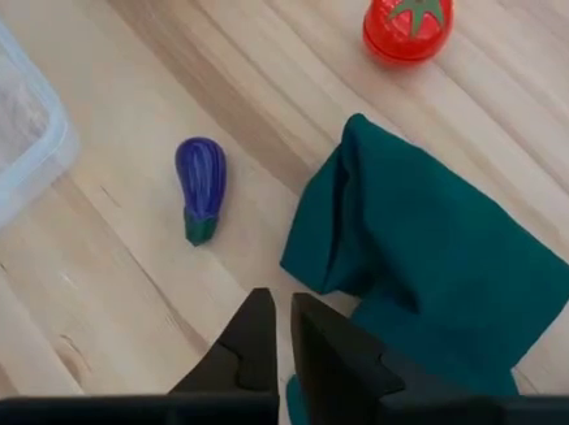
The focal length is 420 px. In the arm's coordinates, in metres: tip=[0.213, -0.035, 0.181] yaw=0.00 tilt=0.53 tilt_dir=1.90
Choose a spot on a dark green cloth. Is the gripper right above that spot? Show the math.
Dark green cloth: pixel (404, 241)
Going straight down, the gripper lands at: (302, 303)
Error right in the picture: about 0.060 m
Error up in the picture: about 0.036 m
Picture right, in the arm's axes = (cos(yaw), sin(yaw)) = (cos(0.00), sin(0.00)) = (1.000, 0.000)
Picture up, in the arm's axes = (-sin(yaw), cos(yaw)) = (0.000, 1.000)
Move = error right * picture right + error up * picture up = 0.060 * (1.000, 0.000) + 0.036 * (0.000, 1.000) = (0.060, 0.036) m
Target = tip + move = (0.213, -0.035) + (0.060, 0.036) = (0.273, 0.001) m
Distance to move = sqrt(0.060^2 + 0.036^2) = 0.070 m
Lined up (within 0.02 m)? 0.070 >= 0.02, so no
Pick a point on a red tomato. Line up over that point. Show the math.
Red tomato: pixel (408, 25)
Going straight down, the gripper lands at: (302, 303)
Error right in the picture: about 0.069 m
Error up in the picture: about 0.171 m
Picture right, in the arm's axes = (cos(yaw), sin(yaw)) = (cos(0.00), sin(0.00)) = (1.000, 0.000)
Picture up, in the arm's axes = (-sin(yaw), cos(yaw)) = (0.000, 1.000)
Move = error right * picture right + error up * picture up = 0.069 * (1.000, 0.000) + 0.171 * (0.000, 1.000) = (0.069, 0.171) m
Target = tip + move = (0.213, -0.035) + (0.069, 0.171) = (0.282, 0.136) m
Distance to move = sqrt(0.069^2 + 0.171^2) = 0.184 m
Lined up before moving (within 0.02 m)? 0.184 >= 0.02, so no
